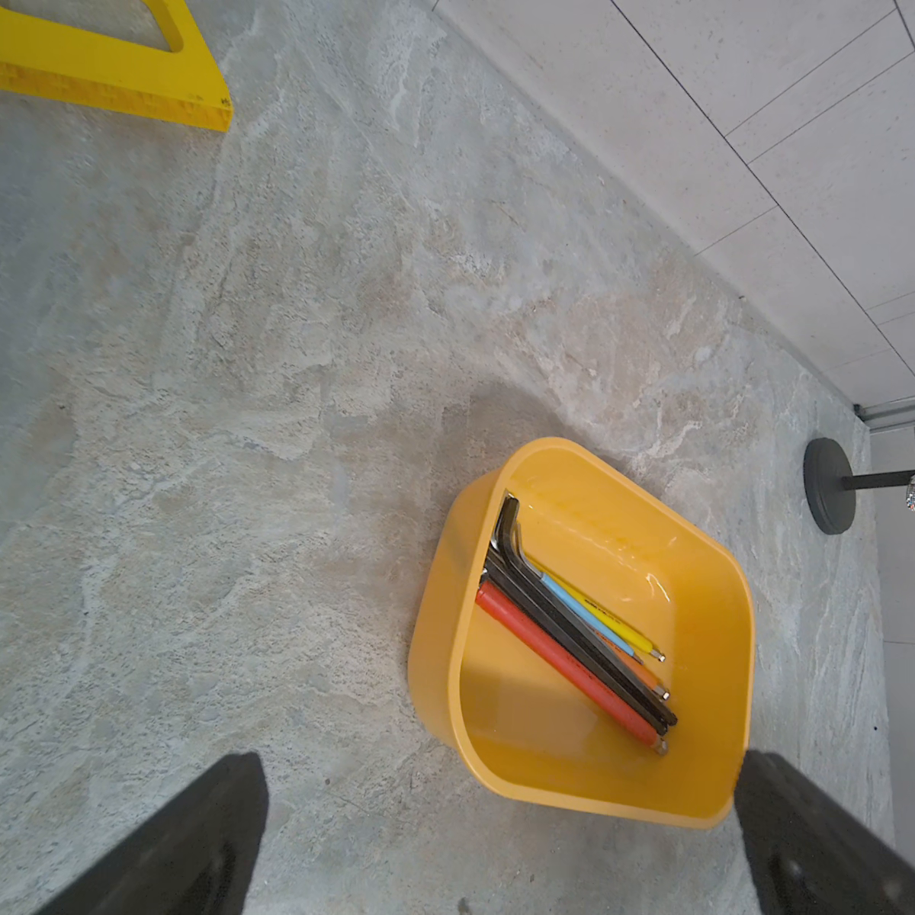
| Wrist-cam up/down from the gripper's centerline toward the yellow triangular bracket at pixel 18,52 | up |
| hand lateral shift for the shallow yellow-orange plastic storage box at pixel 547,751 (mm; count right as positive) | 27 |
| sideways offset of the yellow triangular bracket at pixel 18,52 from fingertips (mm; count right as positive) | -181 |
